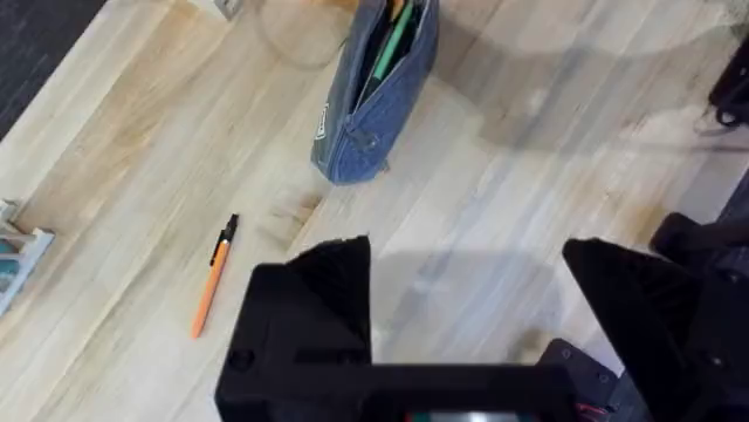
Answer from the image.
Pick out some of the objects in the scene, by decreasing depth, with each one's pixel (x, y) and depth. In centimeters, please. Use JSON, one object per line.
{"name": "orange pen", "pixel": [218, 260], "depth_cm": 48.6}
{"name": "blue denim pencil case", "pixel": [355, 136], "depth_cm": 41.5}

